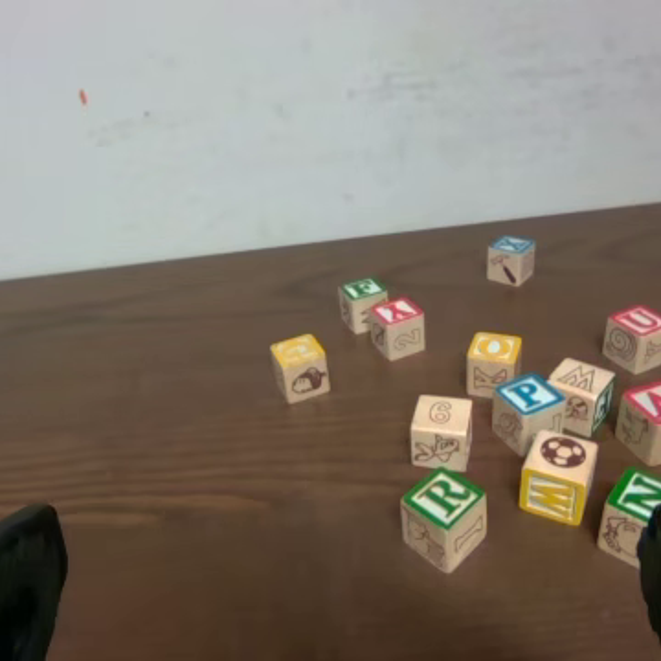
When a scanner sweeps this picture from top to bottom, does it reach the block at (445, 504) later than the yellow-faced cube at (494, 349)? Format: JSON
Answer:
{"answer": "yes"}
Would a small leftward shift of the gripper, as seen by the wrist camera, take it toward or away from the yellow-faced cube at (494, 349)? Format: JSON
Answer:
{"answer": "away from"}
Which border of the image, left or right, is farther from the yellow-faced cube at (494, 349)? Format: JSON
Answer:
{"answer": "left"}
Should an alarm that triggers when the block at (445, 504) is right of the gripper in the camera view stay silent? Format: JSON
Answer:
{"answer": "no"}
